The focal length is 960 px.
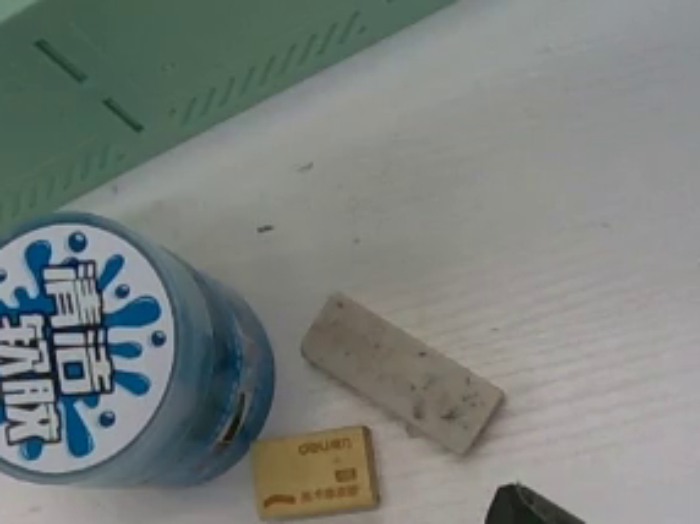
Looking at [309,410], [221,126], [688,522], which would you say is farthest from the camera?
[221,126]

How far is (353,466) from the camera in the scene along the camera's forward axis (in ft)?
0.825

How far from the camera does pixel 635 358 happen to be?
10.07 inches

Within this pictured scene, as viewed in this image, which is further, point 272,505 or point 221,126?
point 221,126

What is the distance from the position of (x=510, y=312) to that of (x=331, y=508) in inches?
2.83

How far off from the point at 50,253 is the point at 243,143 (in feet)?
0.288

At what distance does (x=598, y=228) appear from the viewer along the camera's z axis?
266 mm

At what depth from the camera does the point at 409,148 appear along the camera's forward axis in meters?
0.282

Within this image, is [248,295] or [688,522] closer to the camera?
[688,522]

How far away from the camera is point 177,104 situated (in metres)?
0.277

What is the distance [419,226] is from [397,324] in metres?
0.028

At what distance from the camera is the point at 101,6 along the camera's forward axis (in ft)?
0.747

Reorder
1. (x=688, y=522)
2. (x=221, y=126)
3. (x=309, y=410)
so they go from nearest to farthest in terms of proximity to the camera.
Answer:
1. (x=688, y=522)
2. (x=309, y=410)
3. (x=221, y=126)

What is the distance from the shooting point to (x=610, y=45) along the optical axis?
0.277 metres

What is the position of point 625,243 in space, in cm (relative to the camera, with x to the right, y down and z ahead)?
(7.3, -0.4, 26.3)

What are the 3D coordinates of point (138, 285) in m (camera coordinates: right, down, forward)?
(-0.048, 0.005, 0.215)

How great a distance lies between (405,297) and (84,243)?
0.094 metres

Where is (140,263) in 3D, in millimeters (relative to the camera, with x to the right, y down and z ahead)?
(-47, 0, 216)

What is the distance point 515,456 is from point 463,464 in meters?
0.014

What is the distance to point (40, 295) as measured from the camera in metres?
0.220

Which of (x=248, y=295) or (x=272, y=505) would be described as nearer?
(x=272, y=505)

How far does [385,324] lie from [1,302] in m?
0.100

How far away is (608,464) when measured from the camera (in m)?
0.251
